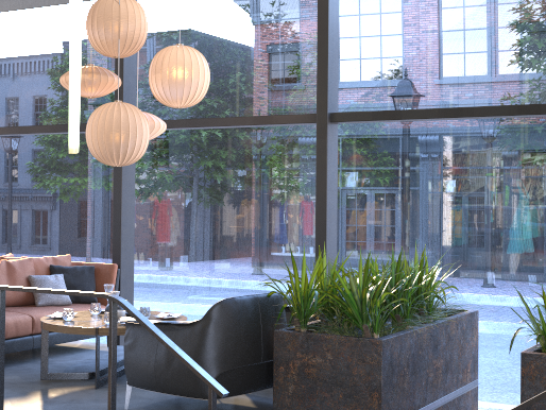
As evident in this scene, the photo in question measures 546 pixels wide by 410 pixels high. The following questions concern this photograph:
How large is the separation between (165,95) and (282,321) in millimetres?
2026

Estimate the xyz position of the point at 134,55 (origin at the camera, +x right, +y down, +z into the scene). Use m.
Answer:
(-1.29, -1.38, 8.67)

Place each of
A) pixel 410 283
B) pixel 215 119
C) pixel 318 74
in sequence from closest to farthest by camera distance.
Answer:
pixel 410 283, pixel 318 74, pixel 215 119

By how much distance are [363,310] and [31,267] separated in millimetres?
3785

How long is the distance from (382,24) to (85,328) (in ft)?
10.9

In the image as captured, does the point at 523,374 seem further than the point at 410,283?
No

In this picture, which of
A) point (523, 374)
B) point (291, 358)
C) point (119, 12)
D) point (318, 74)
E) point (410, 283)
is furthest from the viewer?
point (318, 74)

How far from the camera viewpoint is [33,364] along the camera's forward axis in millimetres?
7474

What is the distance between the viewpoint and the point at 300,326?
568 centimetres

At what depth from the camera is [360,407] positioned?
5403 mm

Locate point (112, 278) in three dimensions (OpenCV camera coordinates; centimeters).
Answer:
(-144, 66, 844)

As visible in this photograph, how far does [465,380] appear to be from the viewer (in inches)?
263

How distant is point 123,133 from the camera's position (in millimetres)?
6701

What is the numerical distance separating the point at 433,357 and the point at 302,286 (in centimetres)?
103

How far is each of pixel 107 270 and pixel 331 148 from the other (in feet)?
7.82

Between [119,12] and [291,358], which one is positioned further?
[119,12]

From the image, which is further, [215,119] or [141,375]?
[215,119]

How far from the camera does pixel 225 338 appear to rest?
5.57 meters

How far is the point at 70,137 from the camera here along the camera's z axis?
328cm

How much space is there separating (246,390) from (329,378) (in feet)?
1.77

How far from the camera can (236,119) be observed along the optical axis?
801 cm

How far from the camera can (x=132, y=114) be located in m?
6.77

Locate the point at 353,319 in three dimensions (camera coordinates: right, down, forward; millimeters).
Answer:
(465, 662, 5500)
